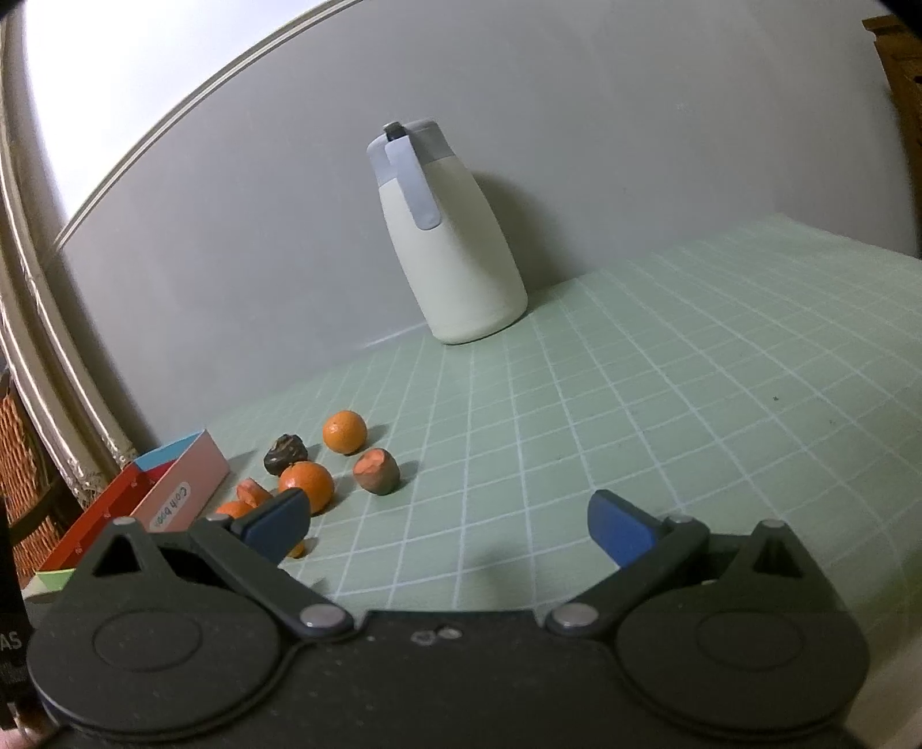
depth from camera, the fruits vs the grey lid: closer
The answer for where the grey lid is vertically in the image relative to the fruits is up.
